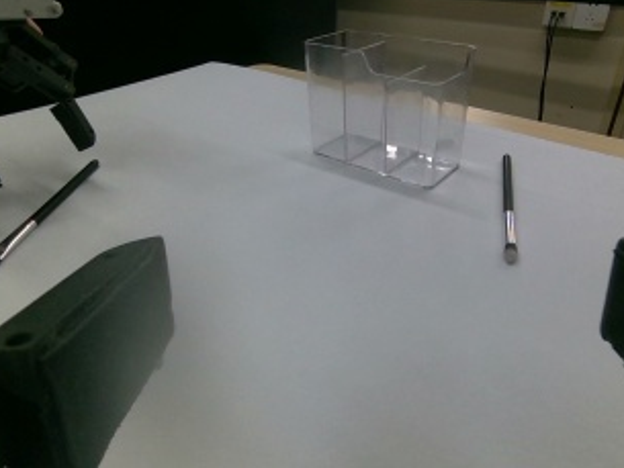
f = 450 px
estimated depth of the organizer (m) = 0.329
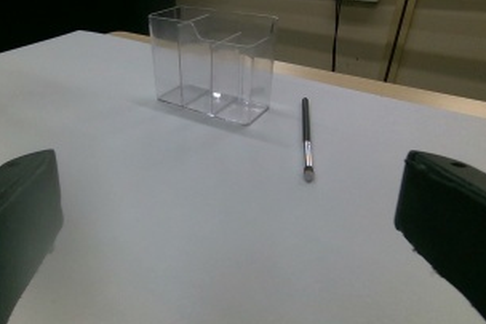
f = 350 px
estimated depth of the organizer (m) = 0.336
